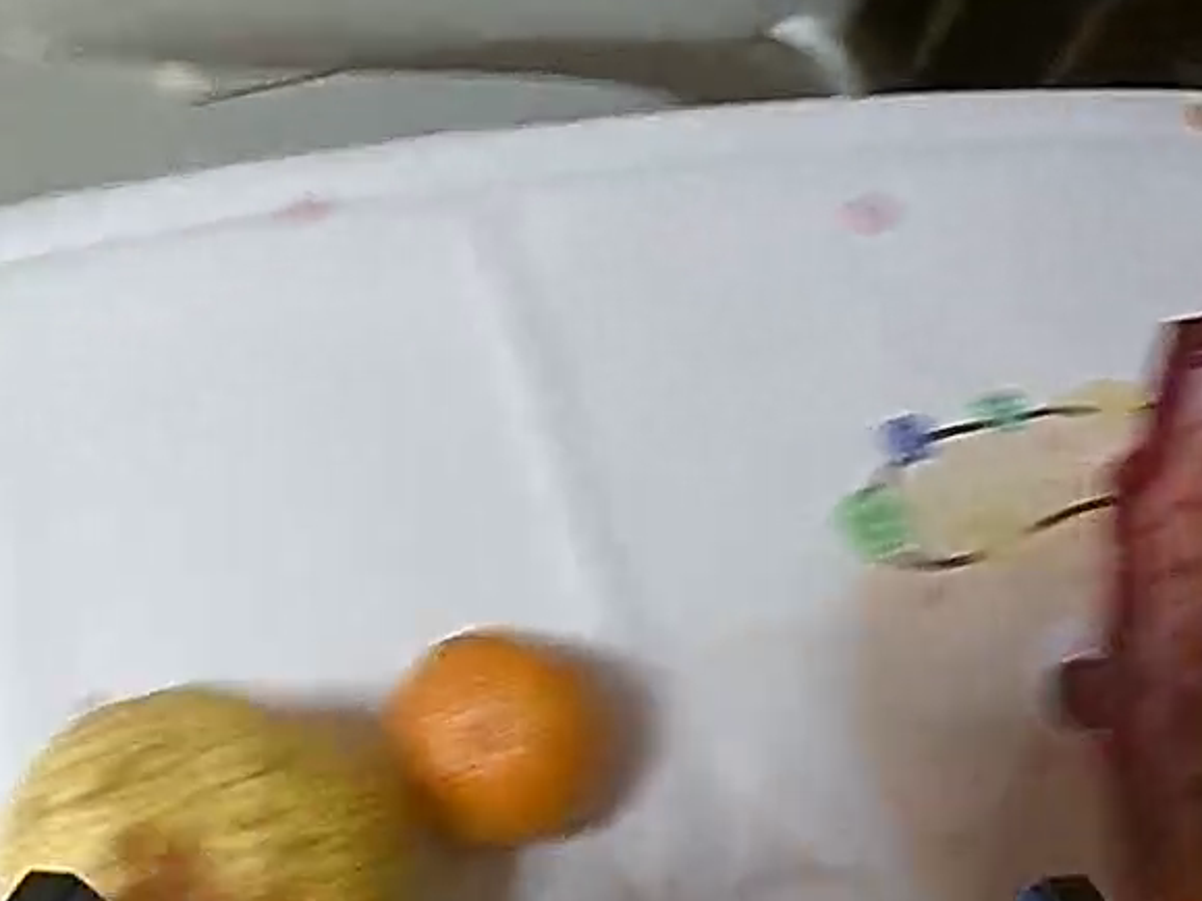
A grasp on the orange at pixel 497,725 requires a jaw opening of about 0.039 m.
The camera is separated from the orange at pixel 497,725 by 0.222 m.
